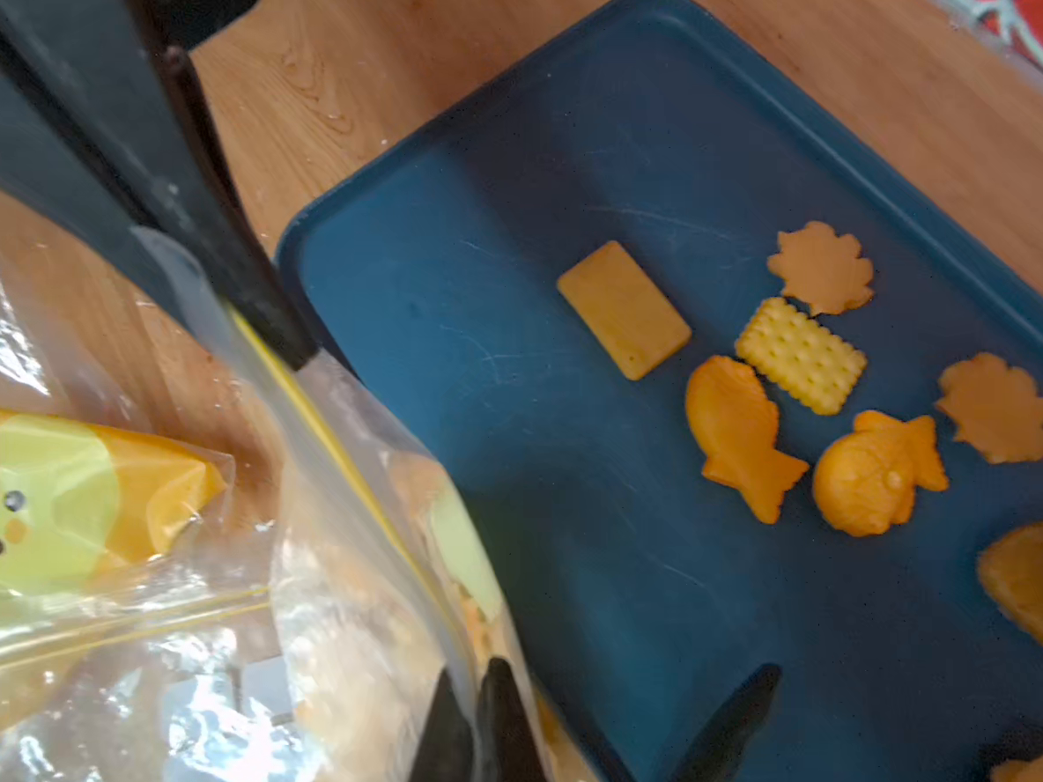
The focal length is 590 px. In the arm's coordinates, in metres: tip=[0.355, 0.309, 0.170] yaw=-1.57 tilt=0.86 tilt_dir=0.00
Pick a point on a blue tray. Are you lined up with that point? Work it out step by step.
Blue tray: at (639, 136)
Spot straight below the gripper: (481, 651)
Error right in the image ≈ 0.081 m
Error up in the image ≈ 0.227 m
Image right, in the arm's axes = (cos(yaw), sin(yaw)) = (cos(-1.57), sin(-1.57)) = (0.001, -1.000)
Image up, in the arm's axes = (-sin(yaw), cos(yaw)) = (1.000, 0.001)
Move = error right × image right + error up × image up = 0.081 × (0.001, -1.000) + 0.227 × (1.000, 0.001) = (0.227, -0.081) m
New position = tip + move = (0.355, 0.309) + (0.227, -0.081) = (0.582, 0.228) m
Length of the move = √(0.227² + (-0.081)²) = 0.241 m
Lined up (within 0.02 m)? 0.241 ≥ 0.02, so no
